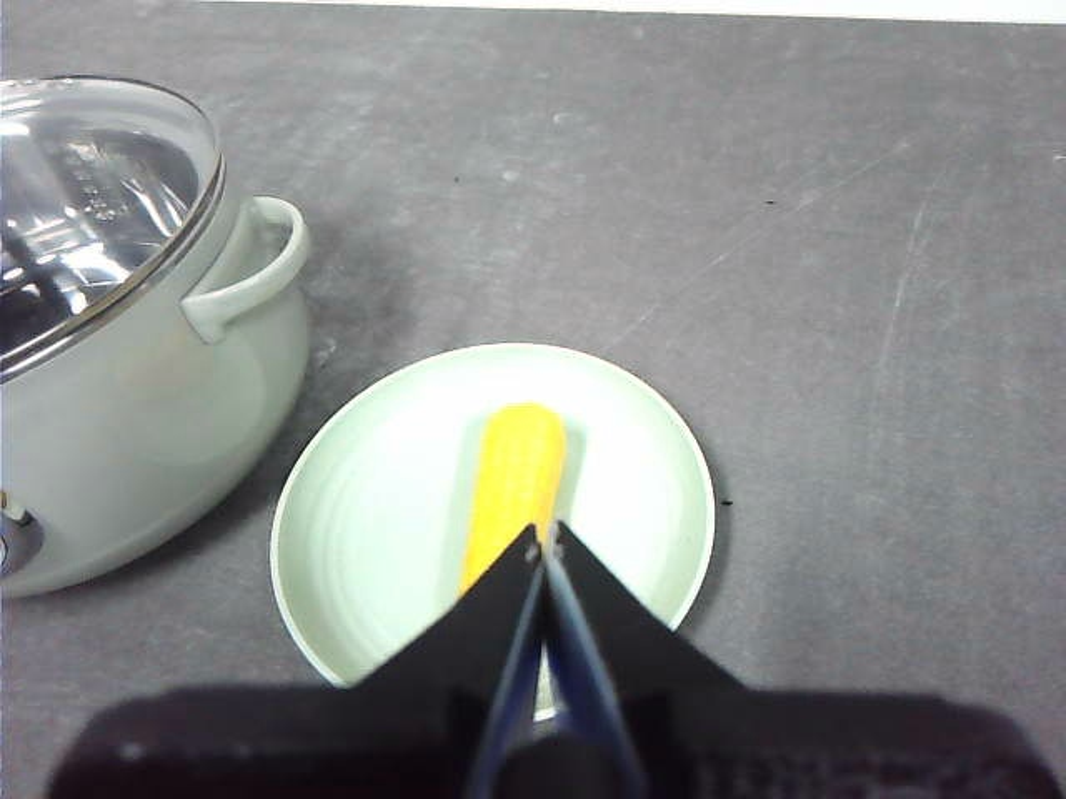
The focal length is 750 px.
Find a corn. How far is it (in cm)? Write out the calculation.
Pixel: (513, 475)
Opposite edges: (471, 494), (555, 508)
Size in pixels = sqrt((555 - 471)**2 + (508 - 494)**2) = 85 px
Physical size ~ 3.9 cm
Distance = focal length * physical size / size in pixels = 750 * 3.9 / 85 = 34.4 cm
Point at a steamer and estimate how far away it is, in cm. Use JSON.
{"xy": [152, 401], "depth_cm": 30.4}
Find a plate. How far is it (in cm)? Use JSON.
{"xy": [368, 518], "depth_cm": 36.8}
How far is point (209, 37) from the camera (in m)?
0.758
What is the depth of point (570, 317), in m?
0.458
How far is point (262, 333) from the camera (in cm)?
34.6
